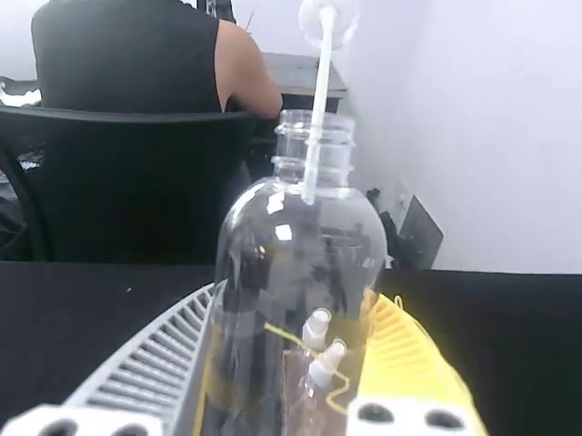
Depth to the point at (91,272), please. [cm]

roughly 65.1 cm

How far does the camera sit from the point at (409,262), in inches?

roughly 66.8 in

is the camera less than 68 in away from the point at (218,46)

yes

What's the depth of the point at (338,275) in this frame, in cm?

roughly 9.8 cm

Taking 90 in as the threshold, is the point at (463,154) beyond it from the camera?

no

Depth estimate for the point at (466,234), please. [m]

roughly 1.288 m

